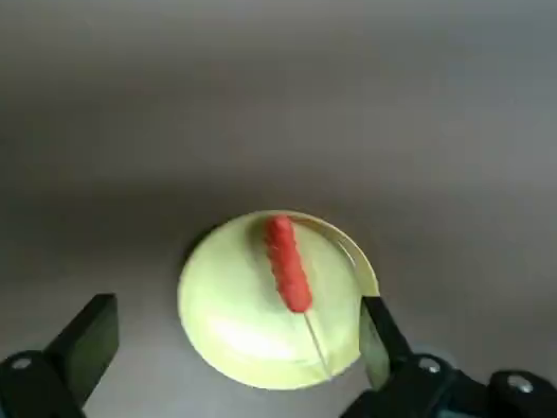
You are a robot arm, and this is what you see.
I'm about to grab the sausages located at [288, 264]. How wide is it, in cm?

About 2.6cm.

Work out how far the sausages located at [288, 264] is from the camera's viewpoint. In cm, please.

About 35.9cm.

